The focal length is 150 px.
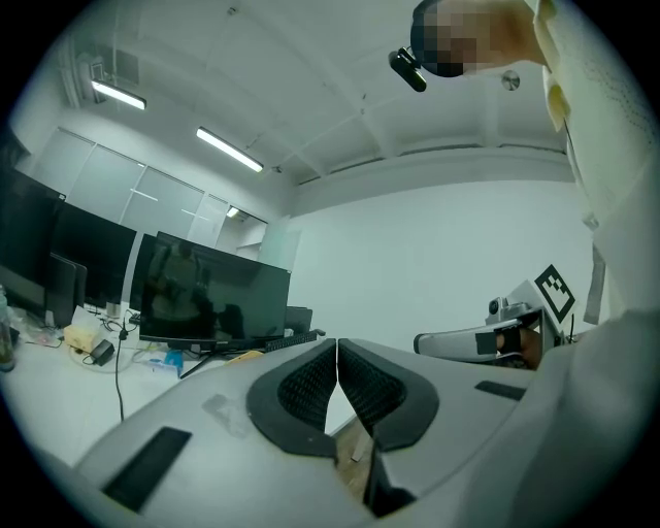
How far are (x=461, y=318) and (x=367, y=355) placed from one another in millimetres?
1593

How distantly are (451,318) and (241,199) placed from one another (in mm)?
3705

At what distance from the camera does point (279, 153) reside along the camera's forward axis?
2603 millimetres

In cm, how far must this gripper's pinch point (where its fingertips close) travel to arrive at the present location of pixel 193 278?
60.0

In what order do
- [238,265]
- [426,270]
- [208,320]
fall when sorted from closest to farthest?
[208,320]
[238,265]
[426,270]

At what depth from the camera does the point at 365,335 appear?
1.57 metres

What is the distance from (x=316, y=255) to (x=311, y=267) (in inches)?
8.08

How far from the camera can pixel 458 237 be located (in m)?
1.31

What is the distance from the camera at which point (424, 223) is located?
1.57 m

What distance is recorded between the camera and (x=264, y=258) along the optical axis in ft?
9.66

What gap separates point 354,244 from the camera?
80.67 inches

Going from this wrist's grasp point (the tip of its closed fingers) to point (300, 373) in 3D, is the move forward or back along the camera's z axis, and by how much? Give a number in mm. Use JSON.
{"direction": "back", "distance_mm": 42}

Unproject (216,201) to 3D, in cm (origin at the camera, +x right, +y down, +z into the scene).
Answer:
(-211.0, -112.0, 234.1)

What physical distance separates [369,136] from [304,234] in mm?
2014

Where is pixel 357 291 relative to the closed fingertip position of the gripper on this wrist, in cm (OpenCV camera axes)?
(29.1, 28.2, 169.5)

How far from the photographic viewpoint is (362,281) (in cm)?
180.9

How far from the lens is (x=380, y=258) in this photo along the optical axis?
5.802 ft

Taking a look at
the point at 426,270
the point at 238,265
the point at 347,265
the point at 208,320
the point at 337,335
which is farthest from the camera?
the point at 347,265

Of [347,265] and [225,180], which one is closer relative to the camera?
[347,265]

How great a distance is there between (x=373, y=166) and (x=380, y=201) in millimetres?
807

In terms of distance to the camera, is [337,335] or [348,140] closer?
[337,335]

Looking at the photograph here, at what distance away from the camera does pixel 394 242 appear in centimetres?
172.1

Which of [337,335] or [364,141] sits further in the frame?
[364,141]

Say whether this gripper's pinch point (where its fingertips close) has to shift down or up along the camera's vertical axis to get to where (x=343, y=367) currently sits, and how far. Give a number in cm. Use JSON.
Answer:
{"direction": "down", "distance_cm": 2.1}

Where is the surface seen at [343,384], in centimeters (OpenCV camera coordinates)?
(0.9, 8.9, 9.7)

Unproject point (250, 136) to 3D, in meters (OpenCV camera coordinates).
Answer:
(-1.471, -2.275, 2.144)

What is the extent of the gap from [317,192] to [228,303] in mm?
3002
